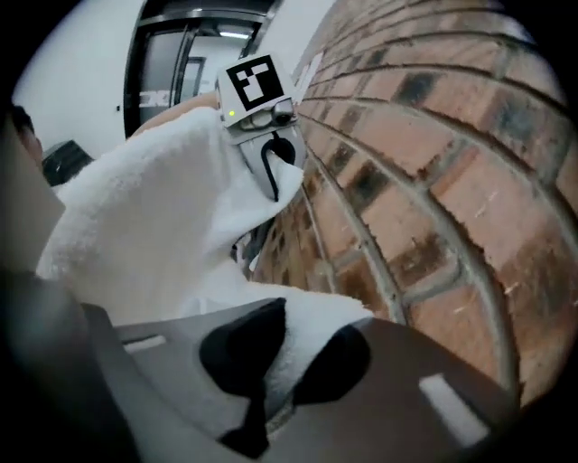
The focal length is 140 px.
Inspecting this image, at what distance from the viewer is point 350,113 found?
0.172 m

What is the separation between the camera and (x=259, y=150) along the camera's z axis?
170mm

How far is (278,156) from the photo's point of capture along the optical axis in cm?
20.4

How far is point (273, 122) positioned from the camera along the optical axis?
14.7 cm

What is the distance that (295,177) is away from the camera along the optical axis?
8.23 inches

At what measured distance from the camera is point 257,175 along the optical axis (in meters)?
0.186

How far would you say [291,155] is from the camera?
0.649 ft

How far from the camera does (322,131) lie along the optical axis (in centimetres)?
25.3
